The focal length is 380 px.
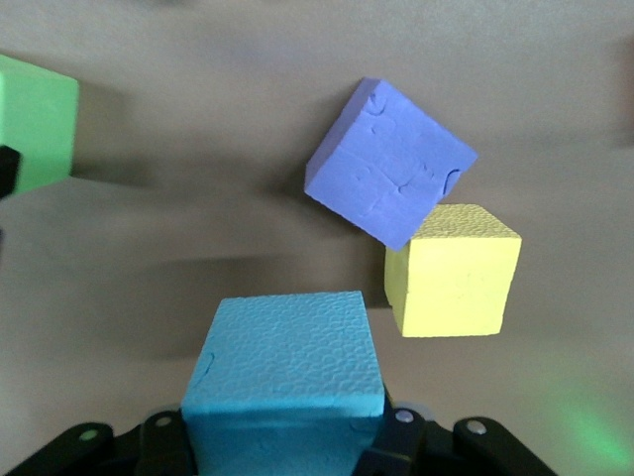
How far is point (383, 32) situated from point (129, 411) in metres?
0.33

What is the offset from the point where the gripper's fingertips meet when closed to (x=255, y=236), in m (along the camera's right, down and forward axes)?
(-0.032, -0.062, 0.091)

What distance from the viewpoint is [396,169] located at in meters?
0.18

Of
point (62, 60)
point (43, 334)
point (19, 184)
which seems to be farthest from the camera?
point (43, 334)

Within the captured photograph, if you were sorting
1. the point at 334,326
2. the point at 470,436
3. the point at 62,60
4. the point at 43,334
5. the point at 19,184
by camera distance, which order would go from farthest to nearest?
the point at 43,334 → the point at 62,60 → the point at 19,184 → the point at 334,326 → the point at 470,436

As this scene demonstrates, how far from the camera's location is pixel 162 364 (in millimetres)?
294

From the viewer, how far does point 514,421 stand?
328mm

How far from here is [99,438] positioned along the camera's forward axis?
10.4cm

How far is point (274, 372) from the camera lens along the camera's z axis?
11.8cm

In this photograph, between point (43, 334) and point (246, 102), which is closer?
point (246, 102)

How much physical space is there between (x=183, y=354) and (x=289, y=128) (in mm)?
187

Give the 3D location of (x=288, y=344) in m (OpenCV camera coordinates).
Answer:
(-0.010, 0.036, 0.130)

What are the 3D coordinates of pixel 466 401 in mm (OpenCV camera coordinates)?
(122, 134, 317)

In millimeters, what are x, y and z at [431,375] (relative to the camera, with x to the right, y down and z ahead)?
(90, 108, 305)

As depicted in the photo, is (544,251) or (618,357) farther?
(618,357)

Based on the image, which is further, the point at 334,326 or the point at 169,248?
the point at 169,248

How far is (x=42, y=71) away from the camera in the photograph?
19.9 centimetres

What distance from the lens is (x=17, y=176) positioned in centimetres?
18.0

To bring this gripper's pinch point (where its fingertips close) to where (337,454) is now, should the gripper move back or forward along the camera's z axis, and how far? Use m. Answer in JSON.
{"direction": "back", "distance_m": 0.051}

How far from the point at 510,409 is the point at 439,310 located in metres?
0.18

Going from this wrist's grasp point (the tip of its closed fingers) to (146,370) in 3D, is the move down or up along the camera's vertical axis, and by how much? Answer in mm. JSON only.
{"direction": "down", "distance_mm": 42}

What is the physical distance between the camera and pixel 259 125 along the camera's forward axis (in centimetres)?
22.7

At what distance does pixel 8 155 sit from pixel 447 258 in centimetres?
21.4

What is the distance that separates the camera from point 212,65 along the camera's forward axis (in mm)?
214

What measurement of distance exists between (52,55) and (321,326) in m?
0.21

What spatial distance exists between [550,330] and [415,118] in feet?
0.72

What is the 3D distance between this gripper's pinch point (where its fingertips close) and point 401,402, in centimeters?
18.6
